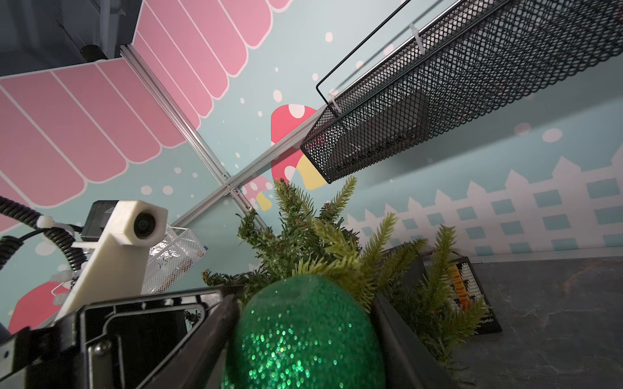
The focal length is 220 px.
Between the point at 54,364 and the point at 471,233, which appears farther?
the point at 471,233

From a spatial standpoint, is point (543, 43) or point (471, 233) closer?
point (543, 43)

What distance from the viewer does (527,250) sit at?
1.460 ft

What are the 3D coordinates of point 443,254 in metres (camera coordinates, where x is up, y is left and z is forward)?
(-0.056, -0.123, 0.195)

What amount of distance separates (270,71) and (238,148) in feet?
0.910

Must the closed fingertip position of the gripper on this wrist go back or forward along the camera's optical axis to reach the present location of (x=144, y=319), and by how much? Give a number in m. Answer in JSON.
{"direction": "forward", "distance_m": 0.040}

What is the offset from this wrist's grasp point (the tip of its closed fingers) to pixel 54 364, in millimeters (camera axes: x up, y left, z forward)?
(-36, 133, 19)

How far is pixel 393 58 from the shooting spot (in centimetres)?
35.7

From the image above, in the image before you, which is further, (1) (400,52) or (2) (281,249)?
(1) (400,52)

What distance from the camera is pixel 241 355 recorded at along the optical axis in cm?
7.0

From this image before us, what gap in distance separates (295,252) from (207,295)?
65 mm

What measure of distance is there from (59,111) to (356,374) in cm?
87.1

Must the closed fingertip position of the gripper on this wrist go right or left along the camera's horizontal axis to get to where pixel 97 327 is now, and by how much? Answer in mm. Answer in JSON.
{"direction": "left", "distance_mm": 121}

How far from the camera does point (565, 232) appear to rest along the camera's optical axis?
1.310 ft

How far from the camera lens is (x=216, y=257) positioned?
742mm

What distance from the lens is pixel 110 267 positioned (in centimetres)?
15.6

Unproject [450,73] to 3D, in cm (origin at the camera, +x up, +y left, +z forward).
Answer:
(11.2, -15.0, 22.6)

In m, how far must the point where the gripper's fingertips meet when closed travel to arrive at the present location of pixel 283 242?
0.084

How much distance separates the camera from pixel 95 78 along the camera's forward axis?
2.110 feet

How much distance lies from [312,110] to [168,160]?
0.519 m

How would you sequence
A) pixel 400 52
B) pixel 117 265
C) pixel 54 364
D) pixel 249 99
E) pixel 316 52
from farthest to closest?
pixel 249 99 → pixel 316 52 → pixel 400 52 → pixel 117 265 → pixel 54 364

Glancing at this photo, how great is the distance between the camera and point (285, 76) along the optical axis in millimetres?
517

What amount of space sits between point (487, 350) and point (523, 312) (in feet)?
0.280

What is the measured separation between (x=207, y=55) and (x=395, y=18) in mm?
485

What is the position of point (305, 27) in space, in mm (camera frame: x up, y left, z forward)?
(304, 3, 441)

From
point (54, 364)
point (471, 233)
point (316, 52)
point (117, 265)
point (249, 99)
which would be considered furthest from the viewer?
point (249, 99)

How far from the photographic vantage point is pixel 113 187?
1.997ft
